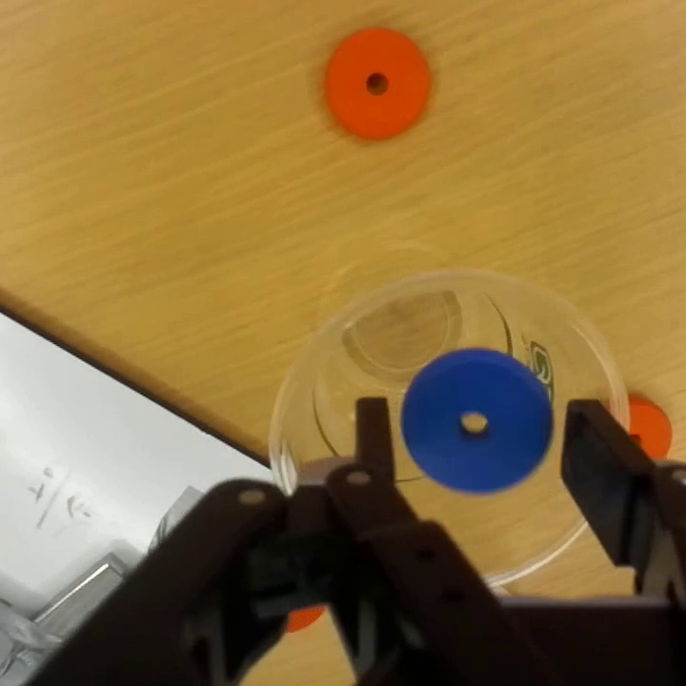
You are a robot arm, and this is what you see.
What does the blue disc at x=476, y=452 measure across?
3.4cm
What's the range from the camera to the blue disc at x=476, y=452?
16.1cm
